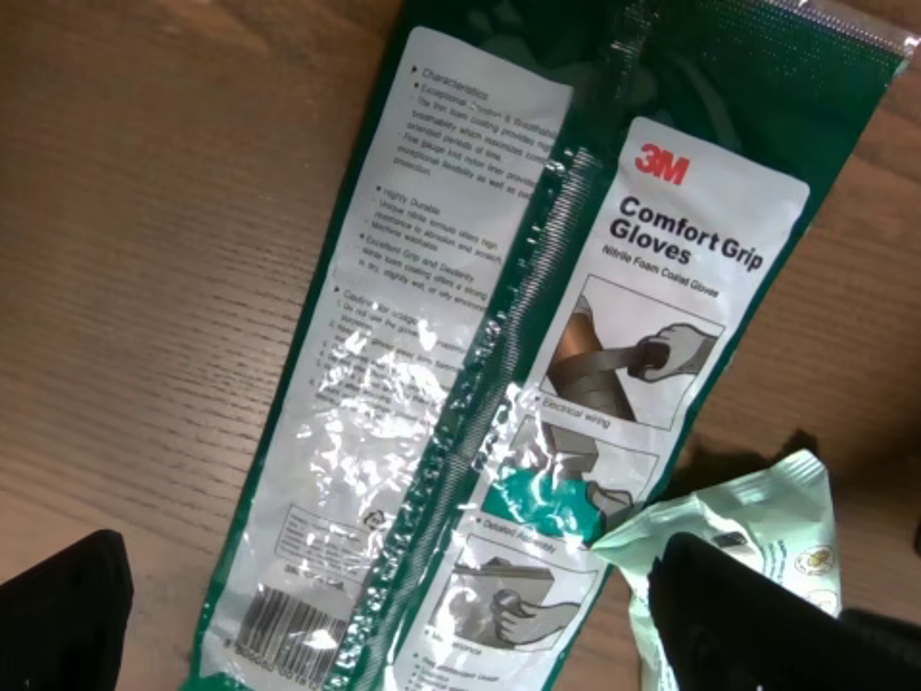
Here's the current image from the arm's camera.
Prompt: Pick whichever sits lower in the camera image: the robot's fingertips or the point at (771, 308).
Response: The robot's fingertips are lower in the camera image.

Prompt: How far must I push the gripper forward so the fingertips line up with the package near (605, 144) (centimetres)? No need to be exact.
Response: Roughly 12 cm ahead of the tips.

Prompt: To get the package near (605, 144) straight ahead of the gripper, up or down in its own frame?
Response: The gripper should go up.

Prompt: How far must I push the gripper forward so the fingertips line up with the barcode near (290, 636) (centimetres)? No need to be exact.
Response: Roughly 9 cm ahead of the tips.

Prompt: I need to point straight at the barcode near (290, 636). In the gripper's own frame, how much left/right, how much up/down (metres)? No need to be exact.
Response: Go 0.04 m to the left and 0.13 m down.

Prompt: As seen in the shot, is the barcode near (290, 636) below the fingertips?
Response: Yes.

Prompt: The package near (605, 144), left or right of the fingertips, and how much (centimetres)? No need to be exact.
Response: That's 7 cm to the right.

